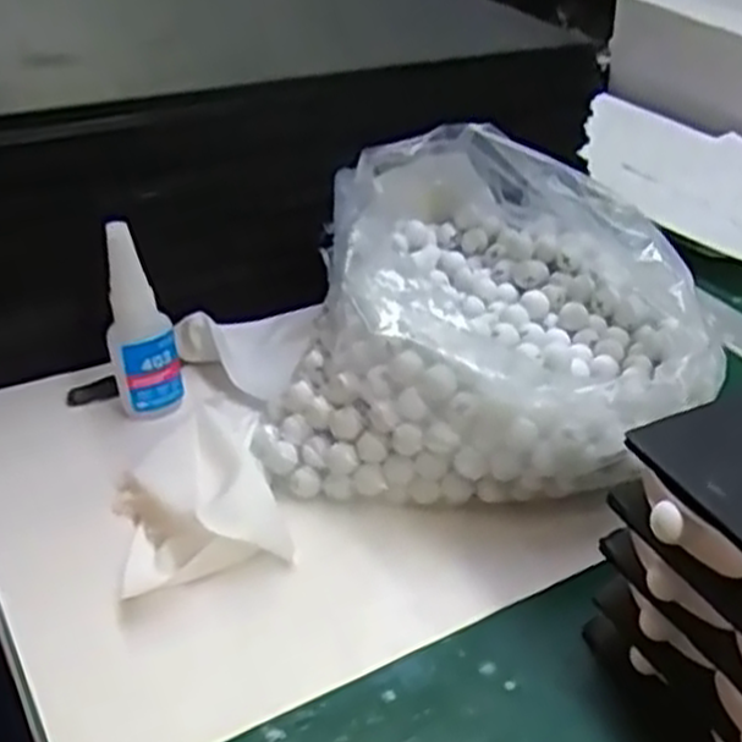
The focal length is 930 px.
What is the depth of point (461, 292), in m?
0.460
